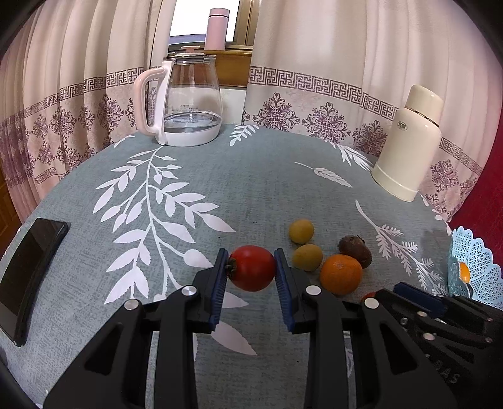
What is the position of the cream thermos expressed in the camera frame? Axes: x right, y down, z forward. Answer in cm.
Answer: (31.3, -11.9, 26.8)
